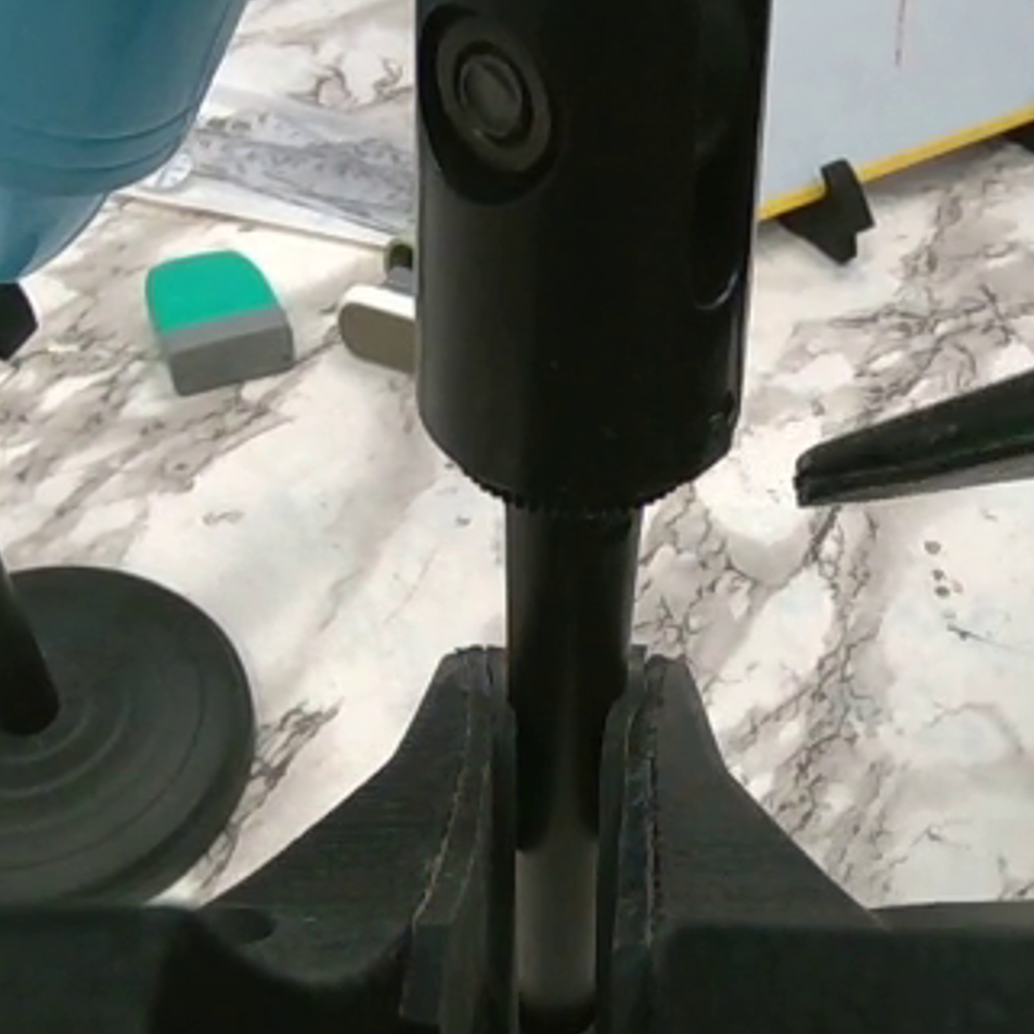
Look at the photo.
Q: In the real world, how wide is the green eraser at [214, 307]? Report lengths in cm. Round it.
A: 4
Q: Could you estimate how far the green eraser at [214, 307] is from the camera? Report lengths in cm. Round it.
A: 44
